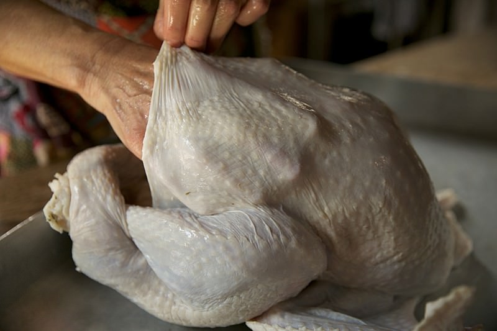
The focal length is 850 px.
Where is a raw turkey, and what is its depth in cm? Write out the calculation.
Location: (264, 205)
Edges: (59, 174), (469, 243)
Size in pixels = √((469 - 59)² + (243 - 174)²) = 416 px
Physical size ≈ 37.0 cm
Depth = focal length · physical size / size in pixels = 850 · 37.0 / 416 = 75.6 cm
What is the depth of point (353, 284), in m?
0.803
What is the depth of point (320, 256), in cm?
75.1
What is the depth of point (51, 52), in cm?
80.7
